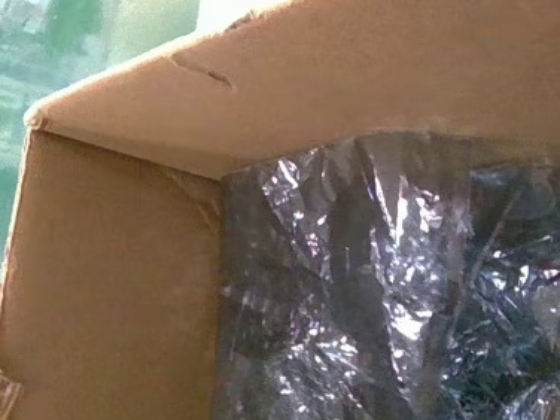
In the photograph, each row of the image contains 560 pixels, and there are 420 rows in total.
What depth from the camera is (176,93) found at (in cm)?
19.6

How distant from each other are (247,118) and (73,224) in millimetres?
94

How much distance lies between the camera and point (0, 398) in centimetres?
23.0

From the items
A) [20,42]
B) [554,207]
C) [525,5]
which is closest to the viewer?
[525,5]

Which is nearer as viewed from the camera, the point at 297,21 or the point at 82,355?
the point at 297,21

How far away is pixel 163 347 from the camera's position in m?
0.278

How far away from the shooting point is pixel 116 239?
26.6 cm

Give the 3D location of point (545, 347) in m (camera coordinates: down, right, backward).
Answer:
(0.050, 0.096, -0.201)

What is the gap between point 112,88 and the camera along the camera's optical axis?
20.0cm

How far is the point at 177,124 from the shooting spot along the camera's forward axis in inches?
8.88

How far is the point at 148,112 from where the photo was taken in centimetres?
21.7

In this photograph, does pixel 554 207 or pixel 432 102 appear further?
pixel 554 207

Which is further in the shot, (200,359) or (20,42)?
(20,42)

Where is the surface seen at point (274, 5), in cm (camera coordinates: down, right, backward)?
(-4.7, -0.1, -13.6)

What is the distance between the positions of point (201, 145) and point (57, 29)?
313.9cm

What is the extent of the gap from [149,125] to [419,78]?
11.5 cm

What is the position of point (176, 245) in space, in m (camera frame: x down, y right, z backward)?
(0.017, -0.049, -0.286)

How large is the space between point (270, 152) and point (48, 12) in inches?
132.18

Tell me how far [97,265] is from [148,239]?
2.7 cm

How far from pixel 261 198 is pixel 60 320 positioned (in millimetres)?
99

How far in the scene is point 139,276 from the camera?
0.272 metres

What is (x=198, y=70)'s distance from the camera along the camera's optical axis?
0.176 meters

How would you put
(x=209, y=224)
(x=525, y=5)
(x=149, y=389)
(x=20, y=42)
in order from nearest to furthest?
(x=525, y=5), (x=149, y=389), (x=209, y=224), (x=20, y=42)
